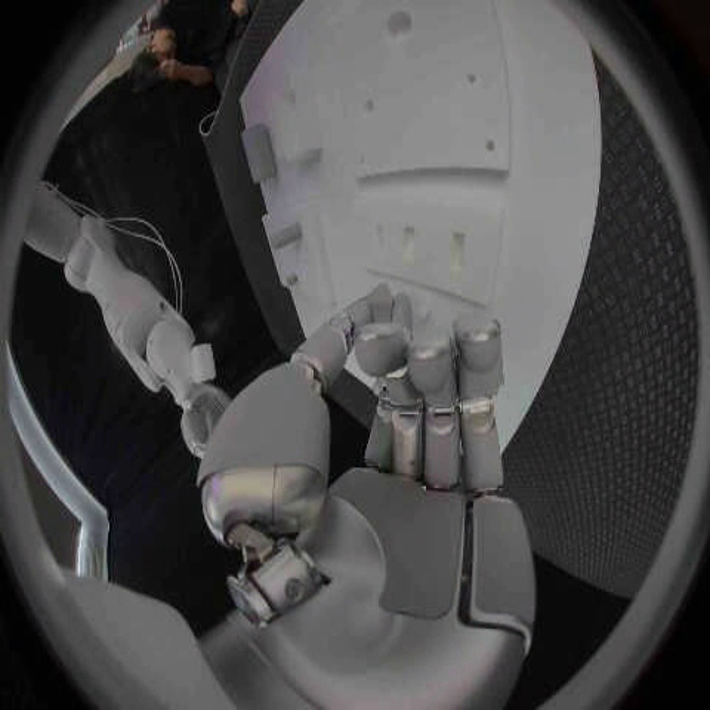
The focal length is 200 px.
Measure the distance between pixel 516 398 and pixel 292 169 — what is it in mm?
283

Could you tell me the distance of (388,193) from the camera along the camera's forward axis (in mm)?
128

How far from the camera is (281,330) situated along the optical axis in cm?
54.7

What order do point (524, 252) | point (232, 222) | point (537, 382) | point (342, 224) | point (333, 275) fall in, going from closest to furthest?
point (524, 252), point (537, 382), point (342, 224), point (333, 275), point (232, 222)

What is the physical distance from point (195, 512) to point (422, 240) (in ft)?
3.94

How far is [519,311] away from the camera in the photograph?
100mm

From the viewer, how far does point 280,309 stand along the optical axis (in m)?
0.47

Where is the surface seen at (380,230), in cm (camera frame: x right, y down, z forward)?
(1.7, -7.6, 14.2)

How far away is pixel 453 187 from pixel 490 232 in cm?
3.1

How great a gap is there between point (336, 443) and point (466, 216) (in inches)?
33.11

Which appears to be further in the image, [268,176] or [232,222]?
[232,222]

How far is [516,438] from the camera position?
0.476 ft

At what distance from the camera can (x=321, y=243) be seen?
0.673 ft

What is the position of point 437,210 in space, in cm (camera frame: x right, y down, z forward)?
(4.8, -7.0, 10.5)

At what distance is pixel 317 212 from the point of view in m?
0.19

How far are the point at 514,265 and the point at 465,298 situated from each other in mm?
39

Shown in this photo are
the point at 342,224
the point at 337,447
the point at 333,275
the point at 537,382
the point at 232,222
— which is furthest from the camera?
the point at 337,447

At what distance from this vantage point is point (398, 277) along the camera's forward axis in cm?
16.0

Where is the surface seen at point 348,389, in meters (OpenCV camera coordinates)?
(-0.018, 0.054, 0.384)

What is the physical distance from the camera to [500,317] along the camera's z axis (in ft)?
0.37

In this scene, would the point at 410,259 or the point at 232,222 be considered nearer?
the point at 410,259

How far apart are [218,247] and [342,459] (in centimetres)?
80.2

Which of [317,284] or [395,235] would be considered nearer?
[395,235]
